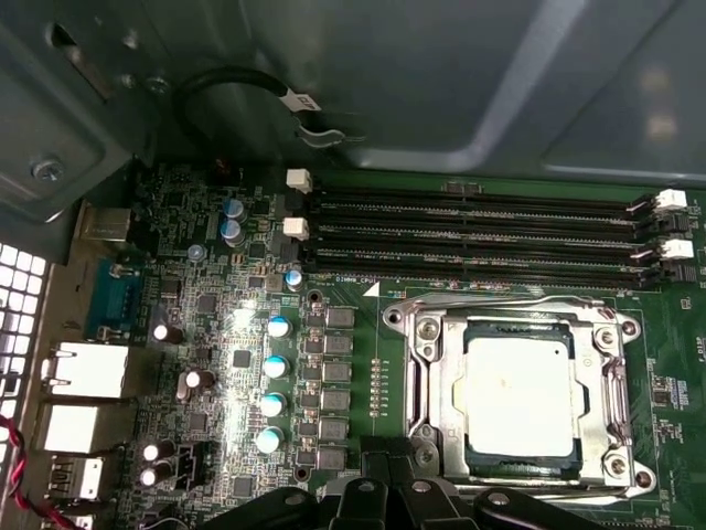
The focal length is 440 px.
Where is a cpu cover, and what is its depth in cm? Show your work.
Position in the image: (440, 388)
Endpoints: (404, 393), (627, 397)
Apparent size = sqrt((627 - 404)^2 + (397 - 393)^2) = 223 px
True size: about 8.4 cm
Depth = focal length * true size / apparent size = 440 * 8.4 / 223 = 16.6 cm
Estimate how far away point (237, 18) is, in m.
0.118
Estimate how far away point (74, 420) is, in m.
0.138
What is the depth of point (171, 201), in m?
0.185
